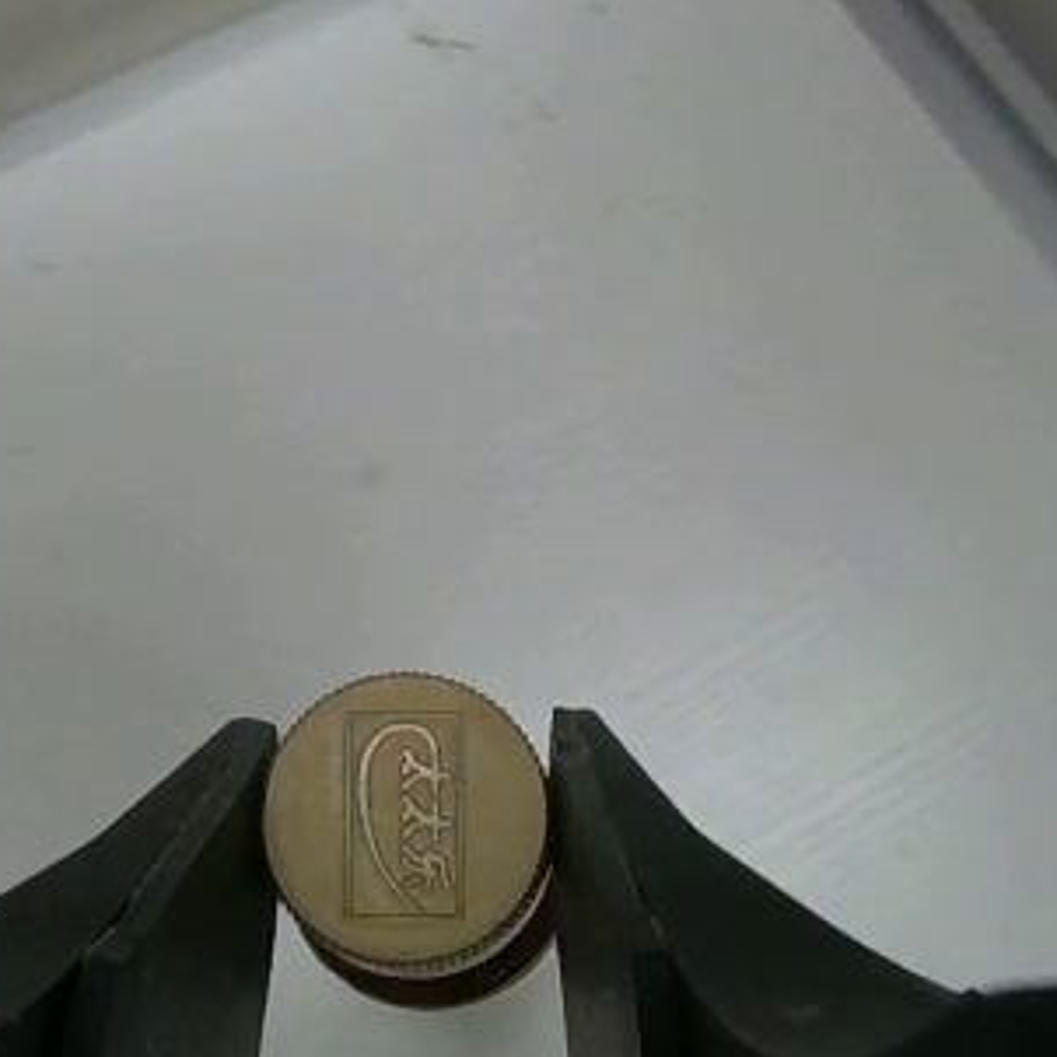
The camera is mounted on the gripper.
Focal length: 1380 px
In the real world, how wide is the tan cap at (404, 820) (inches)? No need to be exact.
Something like 1 in.
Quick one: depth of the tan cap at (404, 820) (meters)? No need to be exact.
It's 0.12 m away.
